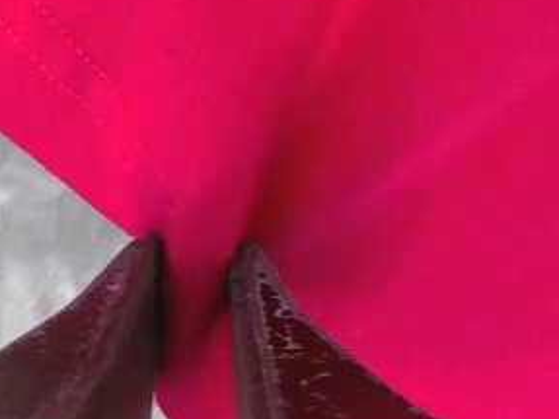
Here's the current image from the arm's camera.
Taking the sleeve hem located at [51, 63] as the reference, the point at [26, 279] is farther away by 22 mm.
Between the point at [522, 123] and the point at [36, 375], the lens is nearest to the point at [36, 375].
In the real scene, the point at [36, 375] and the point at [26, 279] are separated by 76 mm, point to point.
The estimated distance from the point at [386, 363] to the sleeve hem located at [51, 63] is 81 mm.
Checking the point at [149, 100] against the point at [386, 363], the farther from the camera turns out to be the point at [386, 363].
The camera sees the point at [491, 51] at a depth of 133 mm.
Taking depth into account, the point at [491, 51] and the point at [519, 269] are 40 mm apart.
